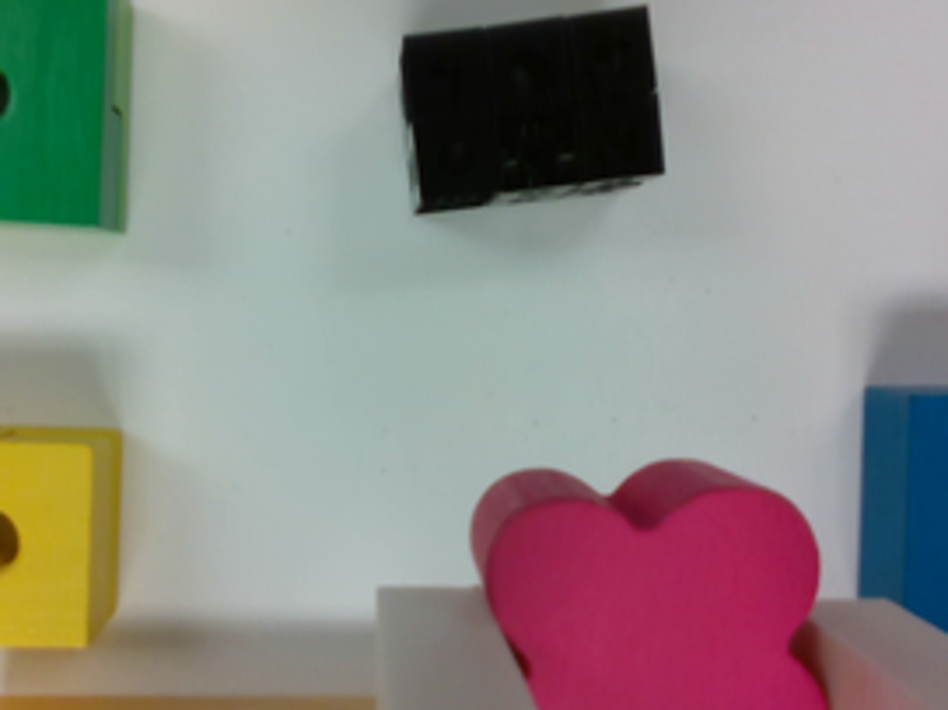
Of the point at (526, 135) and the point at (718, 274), the point at (718, 274) is lower.
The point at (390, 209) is 0mm above the table.
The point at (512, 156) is 34mm above the table.
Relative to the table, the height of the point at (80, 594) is 28mm.
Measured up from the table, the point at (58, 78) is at 28mm.
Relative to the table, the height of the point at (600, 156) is 36mm.
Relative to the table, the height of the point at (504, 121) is 35mm.
